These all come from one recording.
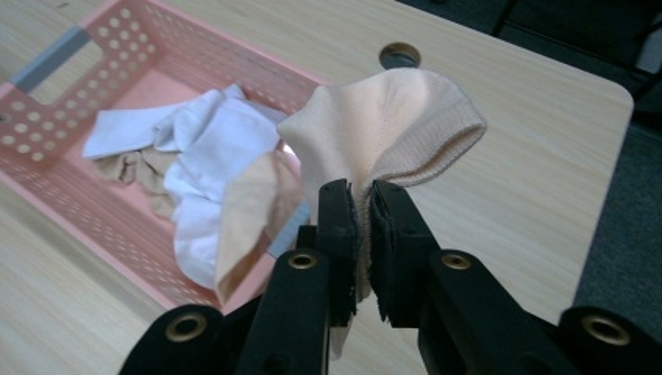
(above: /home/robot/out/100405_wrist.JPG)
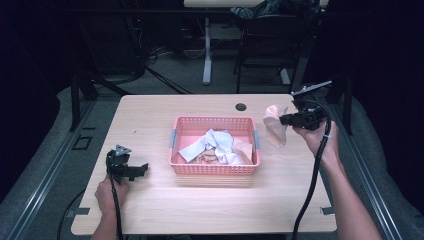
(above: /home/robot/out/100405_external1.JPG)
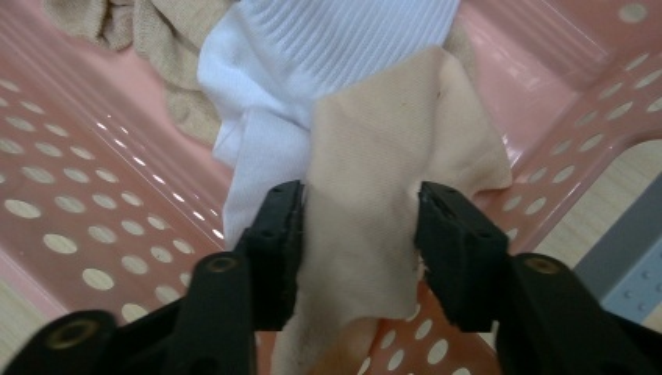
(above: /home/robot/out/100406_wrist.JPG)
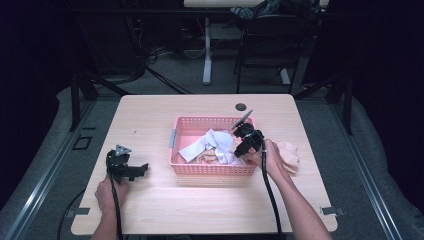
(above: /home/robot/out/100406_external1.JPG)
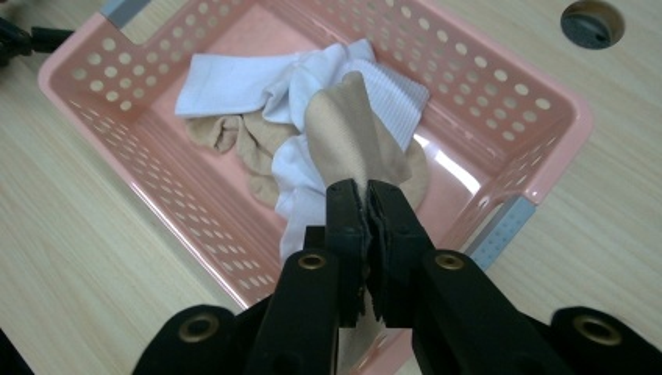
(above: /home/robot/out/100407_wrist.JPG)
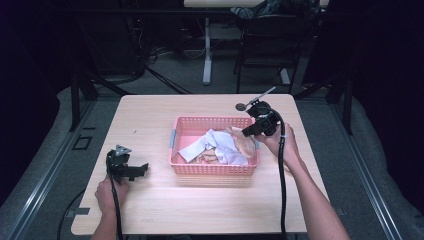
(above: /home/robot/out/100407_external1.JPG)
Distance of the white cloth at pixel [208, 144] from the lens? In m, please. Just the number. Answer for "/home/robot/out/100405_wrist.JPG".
0.318
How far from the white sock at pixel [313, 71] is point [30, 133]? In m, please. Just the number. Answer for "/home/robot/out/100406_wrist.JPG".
0.111
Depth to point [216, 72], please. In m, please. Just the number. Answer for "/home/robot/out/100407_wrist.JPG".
0.299
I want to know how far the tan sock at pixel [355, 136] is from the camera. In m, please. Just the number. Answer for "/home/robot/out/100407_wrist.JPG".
0.136
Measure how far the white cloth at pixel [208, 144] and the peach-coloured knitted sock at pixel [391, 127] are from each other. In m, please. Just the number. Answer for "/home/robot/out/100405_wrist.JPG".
0.235
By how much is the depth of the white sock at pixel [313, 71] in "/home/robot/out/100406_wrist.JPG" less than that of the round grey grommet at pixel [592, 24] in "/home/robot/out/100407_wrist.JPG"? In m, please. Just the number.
0.170
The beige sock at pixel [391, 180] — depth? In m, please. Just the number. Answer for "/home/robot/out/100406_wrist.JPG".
0.097
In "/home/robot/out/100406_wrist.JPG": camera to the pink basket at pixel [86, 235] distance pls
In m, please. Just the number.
0.107
